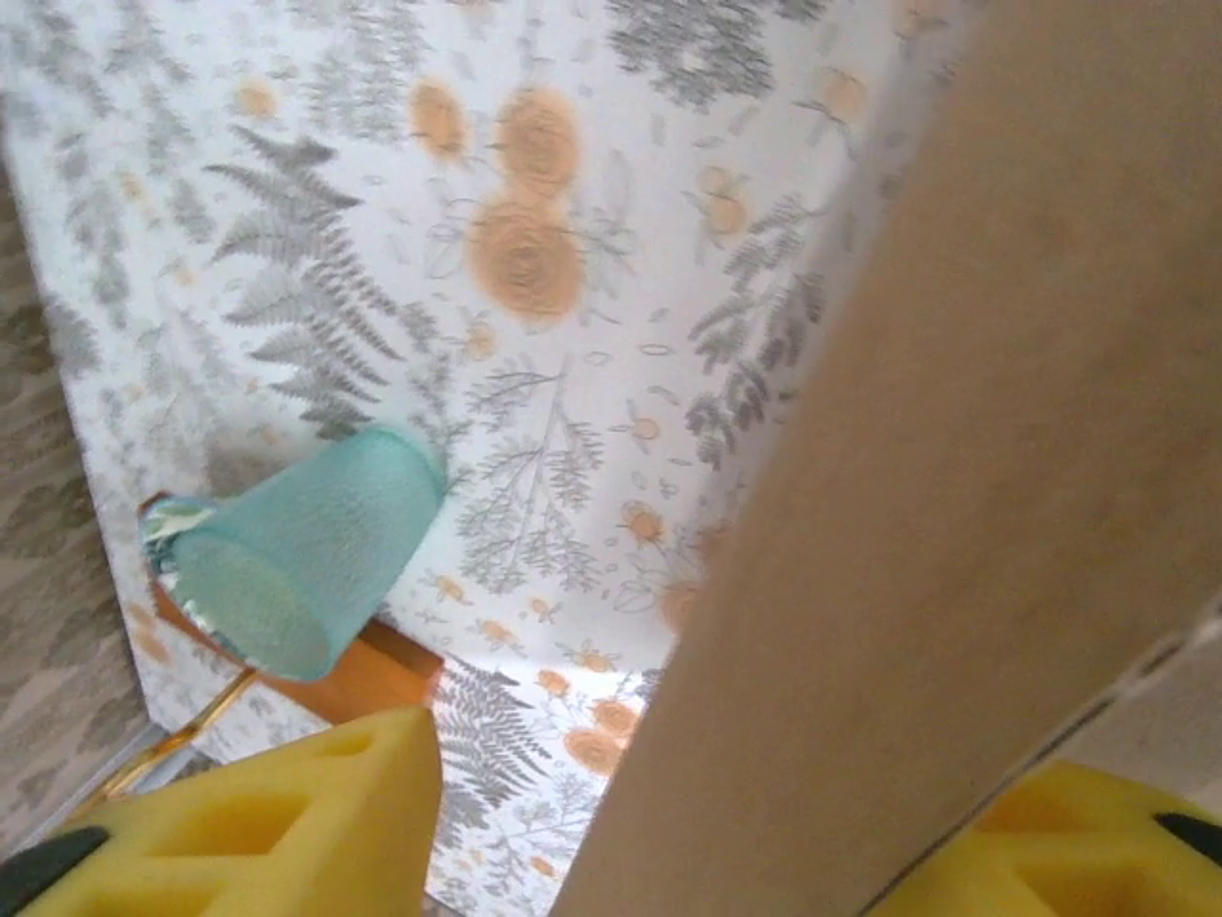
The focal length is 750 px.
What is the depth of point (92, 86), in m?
0.31
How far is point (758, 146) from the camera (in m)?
0.22
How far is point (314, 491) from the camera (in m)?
0.29
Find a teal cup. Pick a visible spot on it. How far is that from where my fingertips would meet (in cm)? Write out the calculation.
Where the fingertips would meet: at (626, 742), depth ≈ 9.3 cm
Teal cup: at (308, 554), depth ≈ 27.7 cm
Ahead = object depth - fingertip depth = 27.7 - 9.3 = 18.4 cm
Right of the fingertips ≈ -11.6 cm
Down from the fingertips ≈ 0.1 cm
Distance = √(ahead² + right² + down²) = √(18.4² + (-11.6)² + 0.1²) = 21.8 cm
